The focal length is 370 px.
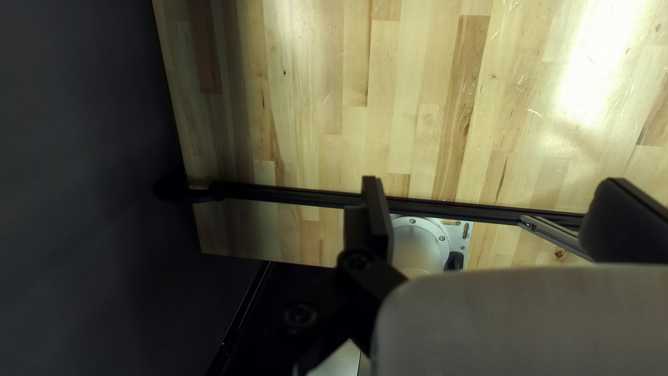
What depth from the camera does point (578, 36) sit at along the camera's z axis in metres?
0.436

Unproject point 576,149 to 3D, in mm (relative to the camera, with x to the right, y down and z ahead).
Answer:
(326, -58, 498)

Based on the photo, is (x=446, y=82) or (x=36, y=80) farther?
(x=446, y=82)

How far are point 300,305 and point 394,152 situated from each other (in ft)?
1.532

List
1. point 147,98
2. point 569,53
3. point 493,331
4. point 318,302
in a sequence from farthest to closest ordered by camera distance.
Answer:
point 147,98 > point 569,53 > point 318,302 > point 493,331

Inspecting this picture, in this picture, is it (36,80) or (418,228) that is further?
(418,228)

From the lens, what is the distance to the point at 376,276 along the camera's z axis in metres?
0.097

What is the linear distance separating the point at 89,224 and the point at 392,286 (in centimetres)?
50.0

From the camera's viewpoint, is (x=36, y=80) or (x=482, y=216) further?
(x=482, y=216)

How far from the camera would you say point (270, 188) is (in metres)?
0.601

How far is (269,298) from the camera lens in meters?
1.004

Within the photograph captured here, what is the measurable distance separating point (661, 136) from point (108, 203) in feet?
2.397

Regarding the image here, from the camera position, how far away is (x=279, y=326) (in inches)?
3.60

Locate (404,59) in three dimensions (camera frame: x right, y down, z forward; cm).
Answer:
(9.1, -17.3, 47.9)

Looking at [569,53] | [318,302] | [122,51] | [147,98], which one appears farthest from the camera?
[147,98]

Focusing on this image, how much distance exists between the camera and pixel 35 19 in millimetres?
384

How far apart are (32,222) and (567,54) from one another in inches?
25.21

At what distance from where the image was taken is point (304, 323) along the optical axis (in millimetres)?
90

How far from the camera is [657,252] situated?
0.114 meters

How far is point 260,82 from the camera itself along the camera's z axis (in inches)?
20.67

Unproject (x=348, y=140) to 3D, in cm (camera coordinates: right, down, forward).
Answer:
(2.1, -7.7, 54.5)

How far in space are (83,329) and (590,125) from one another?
2.306 ft

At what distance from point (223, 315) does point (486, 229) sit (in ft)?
2.003
